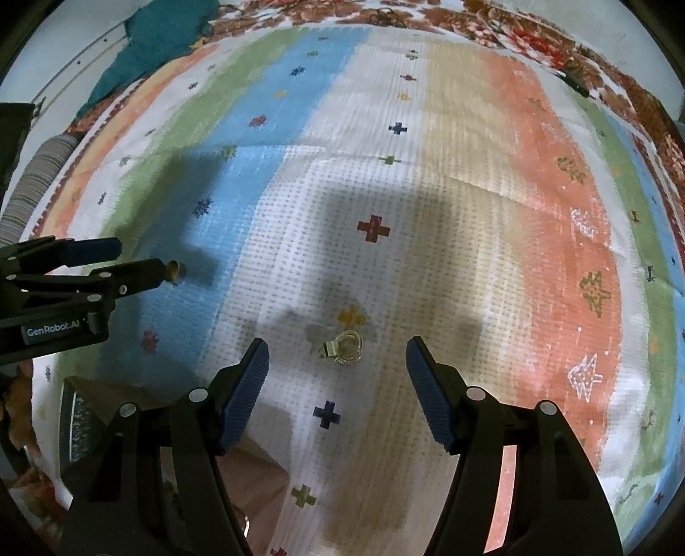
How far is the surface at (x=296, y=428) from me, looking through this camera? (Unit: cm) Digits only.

13.2

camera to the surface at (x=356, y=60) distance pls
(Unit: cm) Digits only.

26.1

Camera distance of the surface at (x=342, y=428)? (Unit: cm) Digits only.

12.9

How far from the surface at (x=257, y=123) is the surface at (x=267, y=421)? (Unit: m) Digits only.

0.262

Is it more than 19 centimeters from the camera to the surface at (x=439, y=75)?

yes

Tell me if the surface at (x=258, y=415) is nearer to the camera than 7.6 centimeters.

no

